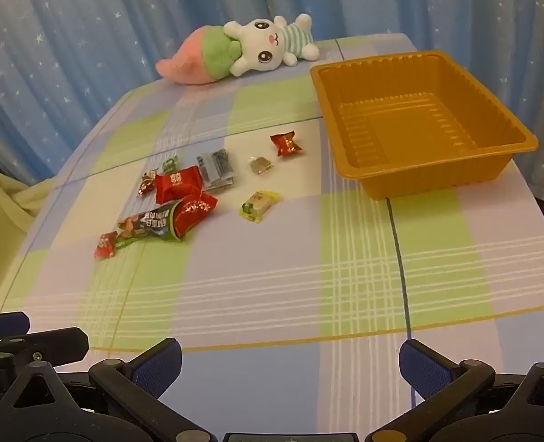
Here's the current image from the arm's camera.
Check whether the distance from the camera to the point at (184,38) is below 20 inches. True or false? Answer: False.
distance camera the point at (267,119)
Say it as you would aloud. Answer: Twenty-one inches.
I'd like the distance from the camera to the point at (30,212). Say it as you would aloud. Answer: Forty-eight inches.
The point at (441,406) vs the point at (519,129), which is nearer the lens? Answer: The point at (441,406).
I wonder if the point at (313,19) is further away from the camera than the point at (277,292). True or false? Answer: True.
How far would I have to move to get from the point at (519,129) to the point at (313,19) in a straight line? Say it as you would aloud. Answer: Twenty-nine inches.
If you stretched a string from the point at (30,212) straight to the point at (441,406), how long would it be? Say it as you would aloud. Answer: Sixty-three inches.
